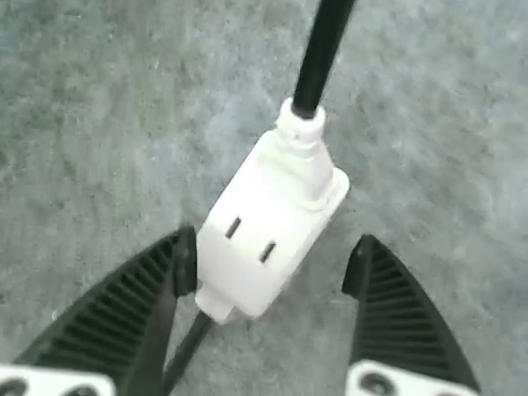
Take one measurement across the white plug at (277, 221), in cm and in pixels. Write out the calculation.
True size ≈ 3.0 cm
Edges: (227, 187), (312, 244)
Size in pixels = sqrt((312 - 227)^2 + (244 - 187)^2) = 102 px
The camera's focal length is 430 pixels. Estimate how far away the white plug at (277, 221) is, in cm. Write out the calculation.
Distance from the camera = focal length * true size / size in pixels = 430 * 3.0 / 102 = 12.6 cm
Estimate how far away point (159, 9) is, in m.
0.138
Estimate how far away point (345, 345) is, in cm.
15.2
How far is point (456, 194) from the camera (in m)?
0.148
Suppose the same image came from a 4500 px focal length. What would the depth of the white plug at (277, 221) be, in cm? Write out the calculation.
Distance from the camera = focal length * true size / size in pixels = 4500 * 3.0 / 102 = 132.4 cm
